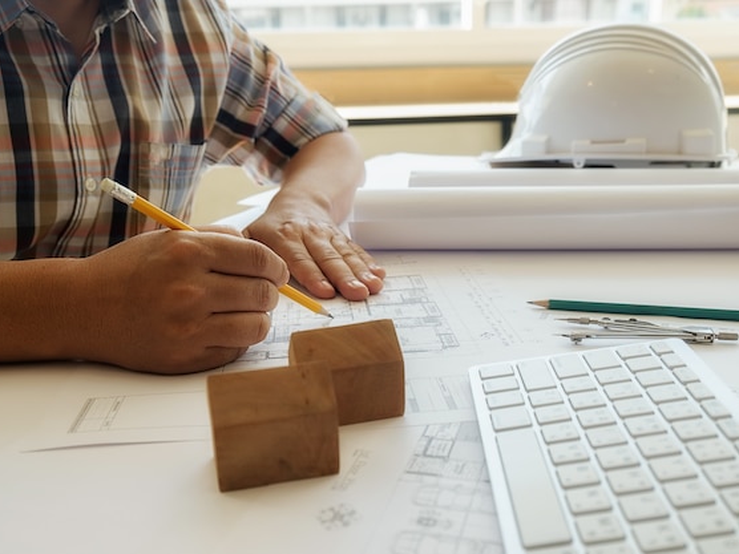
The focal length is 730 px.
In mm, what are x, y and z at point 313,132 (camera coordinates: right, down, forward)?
(-84, -217, 1088)

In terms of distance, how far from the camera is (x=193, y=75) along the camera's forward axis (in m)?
0.91

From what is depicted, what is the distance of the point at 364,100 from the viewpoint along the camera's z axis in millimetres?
1963

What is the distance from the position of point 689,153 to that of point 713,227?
27 centimetres

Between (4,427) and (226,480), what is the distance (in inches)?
7.0

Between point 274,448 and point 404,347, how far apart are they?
0.20 metres

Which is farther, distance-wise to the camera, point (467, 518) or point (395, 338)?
point (395, 338)

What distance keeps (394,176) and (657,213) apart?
551 millimetres

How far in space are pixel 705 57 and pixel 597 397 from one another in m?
0.83

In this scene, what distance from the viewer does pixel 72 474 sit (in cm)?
41

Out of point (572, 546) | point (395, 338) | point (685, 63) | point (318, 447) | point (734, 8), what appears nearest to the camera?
point (572, 546)

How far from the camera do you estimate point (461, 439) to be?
427 millimetres

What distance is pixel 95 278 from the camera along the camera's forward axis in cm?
54

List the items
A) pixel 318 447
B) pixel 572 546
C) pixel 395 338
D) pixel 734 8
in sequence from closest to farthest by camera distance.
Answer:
pixel 572 546, pixel 318 447, pixel 395 338, pixel 734 8

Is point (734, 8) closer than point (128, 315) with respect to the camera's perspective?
No

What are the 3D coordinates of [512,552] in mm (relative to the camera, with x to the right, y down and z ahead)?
(61, 118, 311)

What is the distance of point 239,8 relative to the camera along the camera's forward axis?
2099 mm

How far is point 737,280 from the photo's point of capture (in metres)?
0.71

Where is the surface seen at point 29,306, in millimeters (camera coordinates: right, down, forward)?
(-254, 22, 546)

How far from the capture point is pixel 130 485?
15.5 inches

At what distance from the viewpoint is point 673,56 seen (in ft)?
3.37

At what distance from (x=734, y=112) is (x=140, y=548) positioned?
6.10 feet
